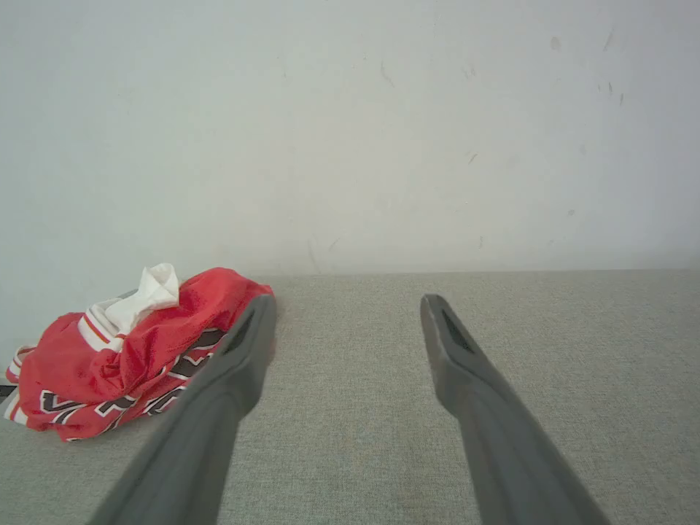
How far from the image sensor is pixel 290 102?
0.462m

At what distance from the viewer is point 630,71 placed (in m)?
0.411

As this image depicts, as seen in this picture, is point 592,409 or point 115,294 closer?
point 592,409

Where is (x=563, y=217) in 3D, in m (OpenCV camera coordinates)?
(0.317, -0.066, 0.521)

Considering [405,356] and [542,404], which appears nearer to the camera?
[542,404]

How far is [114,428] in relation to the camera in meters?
0.268

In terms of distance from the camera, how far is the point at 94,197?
0.557 meters

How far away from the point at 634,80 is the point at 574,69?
0.079 meters

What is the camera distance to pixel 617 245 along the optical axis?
0.537 m

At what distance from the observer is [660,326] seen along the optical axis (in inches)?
12.60

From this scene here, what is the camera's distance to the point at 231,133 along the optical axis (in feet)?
1.608

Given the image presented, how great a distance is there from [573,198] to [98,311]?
1.984ft

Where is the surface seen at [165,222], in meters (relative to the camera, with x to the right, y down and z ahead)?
(-0.292, -0.062, 0.573)

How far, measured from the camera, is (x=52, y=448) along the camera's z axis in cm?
27.3

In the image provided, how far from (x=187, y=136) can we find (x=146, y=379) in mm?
352

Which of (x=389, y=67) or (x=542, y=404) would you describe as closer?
(x=542, y=404)

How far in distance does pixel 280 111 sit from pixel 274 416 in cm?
37.2

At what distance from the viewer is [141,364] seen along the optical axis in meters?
0.273

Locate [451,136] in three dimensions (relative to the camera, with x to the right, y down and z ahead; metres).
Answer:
(0.135, -0.167, 0.471)

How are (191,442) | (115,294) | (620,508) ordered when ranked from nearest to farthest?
(191,442) → (620,508) → (115,294)

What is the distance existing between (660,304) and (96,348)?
0.538m

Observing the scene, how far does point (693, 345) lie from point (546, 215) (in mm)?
269

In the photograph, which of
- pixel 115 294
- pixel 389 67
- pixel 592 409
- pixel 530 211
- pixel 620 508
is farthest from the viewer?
pixel 115 294
